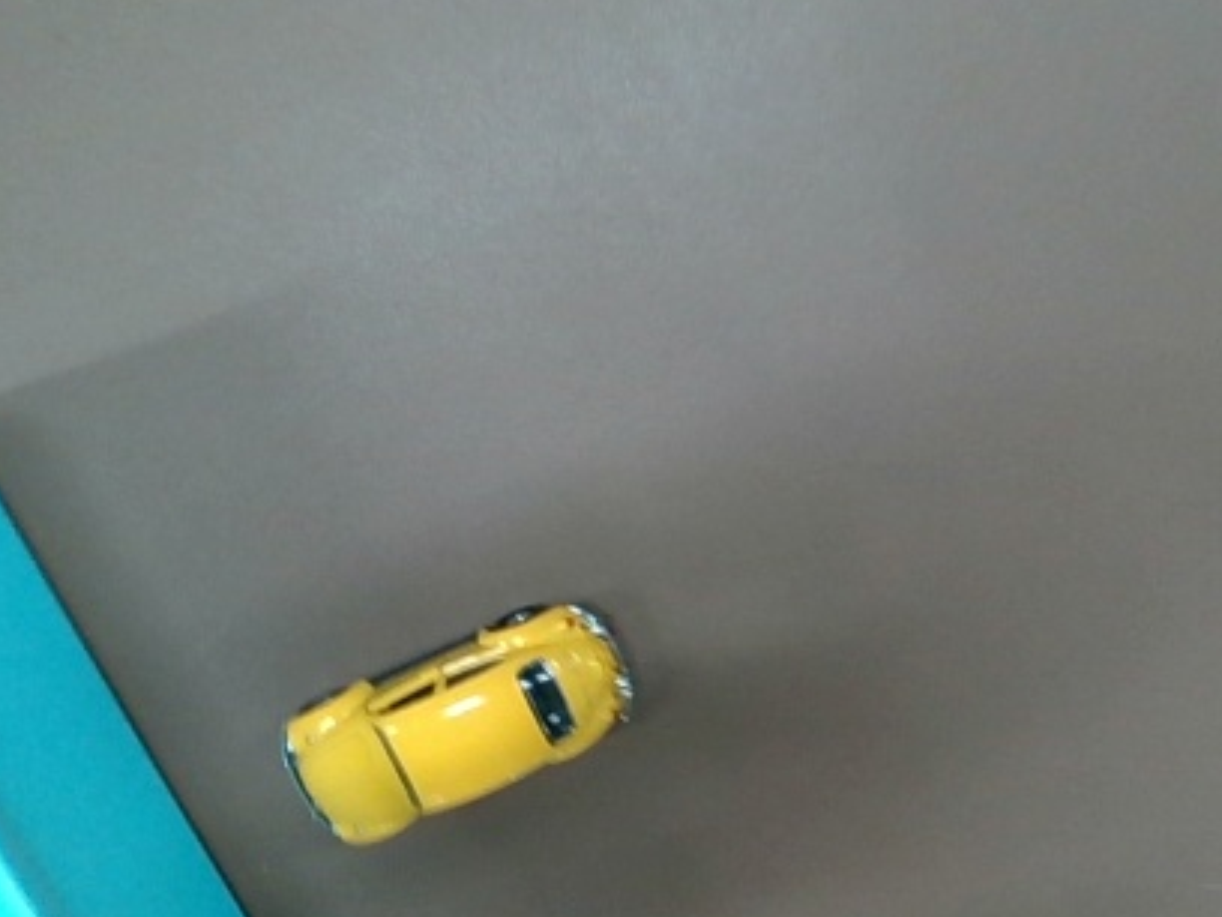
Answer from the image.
> Would you mind estimating how wide the car is in mm? Tell me briefly.
Best guess: 45mm.
> Need depth of the car from the camera. Measure in mm. Tell me briefly.
That's 342mm.
> What is the true length of the car, not its size in pixels in mm? Tell me briefly.
It's about 105mm long.
